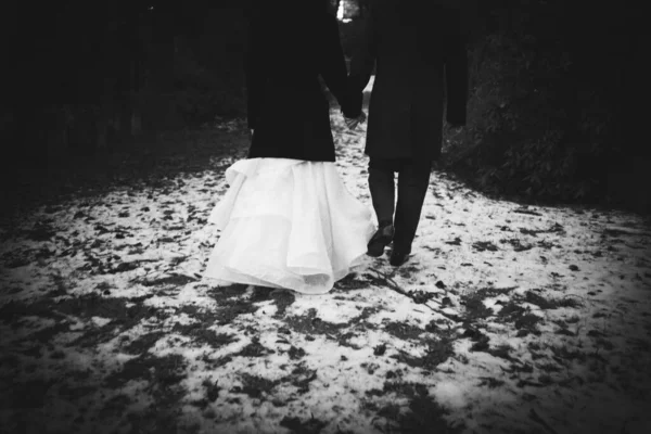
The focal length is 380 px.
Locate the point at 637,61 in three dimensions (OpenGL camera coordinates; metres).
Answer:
(3.38, 1.69, -4.18)

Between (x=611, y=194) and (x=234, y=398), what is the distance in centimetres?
509

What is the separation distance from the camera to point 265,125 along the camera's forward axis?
2.59 meters

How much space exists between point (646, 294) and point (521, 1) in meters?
3.68

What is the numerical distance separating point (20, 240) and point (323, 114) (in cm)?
336

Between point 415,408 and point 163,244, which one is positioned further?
point 163,244

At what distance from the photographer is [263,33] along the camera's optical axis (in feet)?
7.98

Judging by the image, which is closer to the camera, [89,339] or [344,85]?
[89,339]

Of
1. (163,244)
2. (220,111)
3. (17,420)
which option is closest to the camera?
(17,420)

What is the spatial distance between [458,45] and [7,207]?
5.31 metres

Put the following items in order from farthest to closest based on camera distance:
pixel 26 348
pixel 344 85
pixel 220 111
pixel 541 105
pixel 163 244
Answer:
pixel 220 111 → pixel 541 105 → pixel 163 244 → pixel 344 85 → pixel 26 348

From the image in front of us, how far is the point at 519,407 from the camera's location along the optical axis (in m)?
1.73

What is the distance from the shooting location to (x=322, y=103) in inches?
103

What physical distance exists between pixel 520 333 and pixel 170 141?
8.35 meters

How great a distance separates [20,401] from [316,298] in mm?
1638

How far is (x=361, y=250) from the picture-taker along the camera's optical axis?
2760 millimetres

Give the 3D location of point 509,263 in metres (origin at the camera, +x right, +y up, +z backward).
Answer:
(1.57, -0.39, -3.28)

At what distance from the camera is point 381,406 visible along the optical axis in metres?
1.73

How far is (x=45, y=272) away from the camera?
3.10 meters

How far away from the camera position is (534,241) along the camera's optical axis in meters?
3.75

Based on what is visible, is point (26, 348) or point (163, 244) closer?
point (26, 348)

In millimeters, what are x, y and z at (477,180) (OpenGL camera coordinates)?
(2192, 523, -5535)

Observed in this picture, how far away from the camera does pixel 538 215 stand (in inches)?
179
